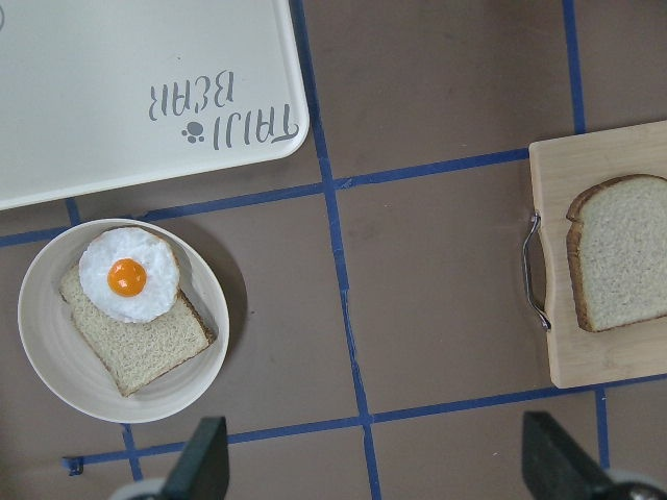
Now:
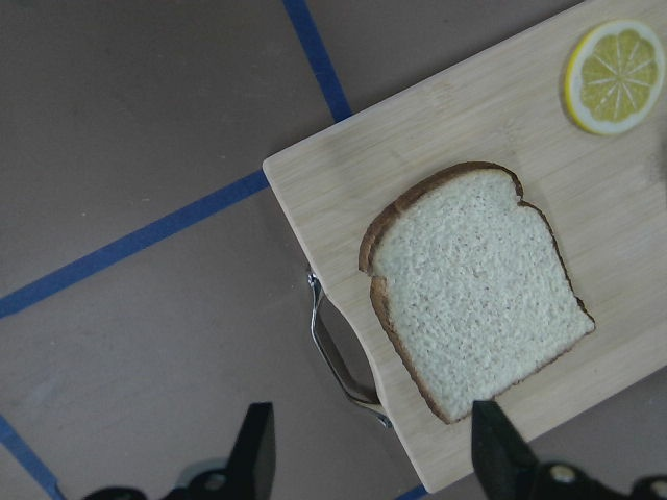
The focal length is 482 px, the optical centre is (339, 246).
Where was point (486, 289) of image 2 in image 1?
[639, 251]
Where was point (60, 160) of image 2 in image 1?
[432, 113]
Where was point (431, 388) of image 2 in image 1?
[588, 302]
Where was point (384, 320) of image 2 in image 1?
[573, 249]
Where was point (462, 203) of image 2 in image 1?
[639, 194]
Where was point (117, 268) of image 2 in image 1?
[434, 176]
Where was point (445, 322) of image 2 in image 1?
[608, 263]
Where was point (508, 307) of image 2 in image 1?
[649, 268]
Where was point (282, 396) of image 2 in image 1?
[489, 286]
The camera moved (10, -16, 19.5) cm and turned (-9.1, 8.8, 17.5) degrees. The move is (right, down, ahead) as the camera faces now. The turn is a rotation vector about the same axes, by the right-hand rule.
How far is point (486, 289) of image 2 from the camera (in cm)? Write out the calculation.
In image 1: (639, 251)
Lens distortion: small
With the camera's turn undone = (639, 251) rotated by (9.1, -8.8, -17.5) degrees = (529, 102)
Shift in y = 102 − 289 = -187 px
Pixels from centre = 102 − 246 = -144 px
Depth = (focal length × move down − pixels from centre × move ahead) / shift = (482 × (-16) − (-144) × 19.5) / (-187) = (-7712 − (-2808)) / (-187) = -4904 / (-187) = 26.2 cm
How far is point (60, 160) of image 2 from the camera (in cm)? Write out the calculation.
In image 1: (432, 113)
Lens distortion: small
With the camera's turn undone = (432, 113) rotated by (9.1, -8.8, -17.5) degrees = (303, 17)
Shift in x = 303 − 60 = 243 px
Pixels from centre = 303 − 339 = -36 px
Depth = (focal length × move right − pixels from centre × move ahead) / shift = (482 × 10 − (-36) × 19.5) / 243 = (4820 − (-702)) / 243 = 5522 / 243 = 22.7 cm
